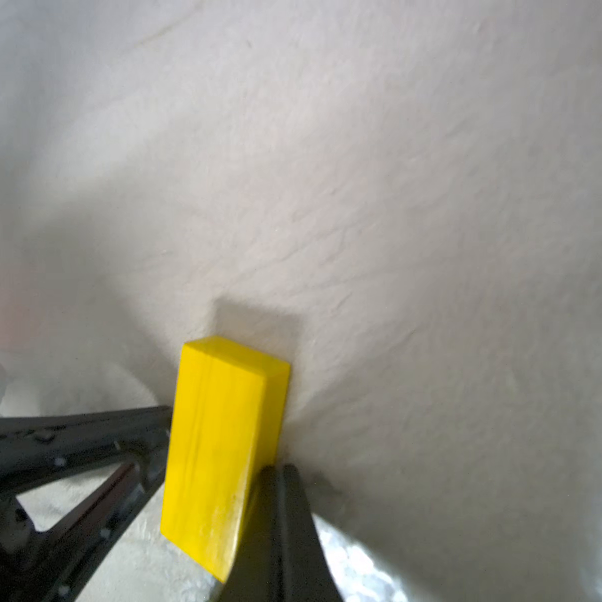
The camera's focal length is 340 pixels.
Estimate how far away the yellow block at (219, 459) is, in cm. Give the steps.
Physical size ≈ 6.5 cm
Opposite edges: (203, 565), (238, 344)
Size in the image = √((238 - 203)² + (565 - 344)²) = 224 px
Distance from the camera = focal length · physical size / size in the image = 340 · 6.5 / 224 = 9.9 cm
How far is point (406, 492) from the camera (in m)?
0.084
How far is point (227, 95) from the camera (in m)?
0.100
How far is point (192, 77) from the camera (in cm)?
10.6
